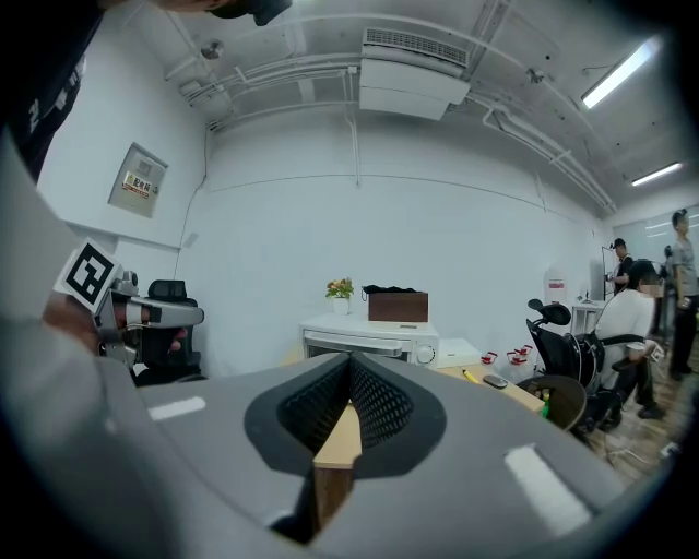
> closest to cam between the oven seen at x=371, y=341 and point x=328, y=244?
oven seen at x=371, y=341
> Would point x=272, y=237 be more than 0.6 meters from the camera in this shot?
yep
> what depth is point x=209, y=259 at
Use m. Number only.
1.35
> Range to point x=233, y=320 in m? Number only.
1.30
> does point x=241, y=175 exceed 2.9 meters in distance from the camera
nope
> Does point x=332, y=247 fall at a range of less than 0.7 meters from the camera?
nope
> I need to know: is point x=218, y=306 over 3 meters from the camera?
nope
